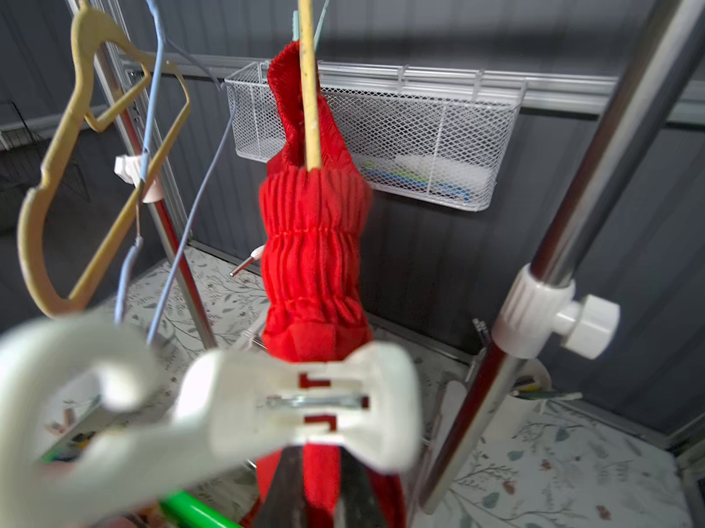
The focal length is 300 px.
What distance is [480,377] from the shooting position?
0.221 meters

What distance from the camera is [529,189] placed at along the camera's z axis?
437 mm

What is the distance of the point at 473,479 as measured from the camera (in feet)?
1.520

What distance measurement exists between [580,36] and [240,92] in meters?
0.427

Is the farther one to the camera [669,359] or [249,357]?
[669,359]

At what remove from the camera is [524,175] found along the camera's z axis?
1.412ft

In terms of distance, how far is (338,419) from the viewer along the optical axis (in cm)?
7.3

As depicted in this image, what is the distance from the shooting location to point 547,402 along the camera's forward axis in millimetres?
561

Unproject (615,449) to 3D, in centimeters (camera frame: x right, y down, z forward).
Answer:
(40.6, 27.0, 51.0)

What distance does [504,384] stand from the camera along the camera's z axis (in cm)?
20.8

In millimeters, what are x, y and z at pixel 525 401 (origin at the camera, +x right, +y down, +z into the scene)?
(237, 179, 442)

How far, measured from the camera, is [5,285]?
55.3cm

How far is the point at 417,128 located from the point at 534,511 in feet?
1.667

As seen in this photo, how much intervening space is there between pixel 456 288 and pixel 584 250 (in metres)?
0.434

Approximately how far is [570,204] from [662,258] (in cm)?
39.8

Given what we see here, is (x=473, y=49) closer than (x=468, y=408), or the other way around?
(x=468, y=408)

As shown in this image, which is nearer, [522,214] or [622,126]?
[622,126]
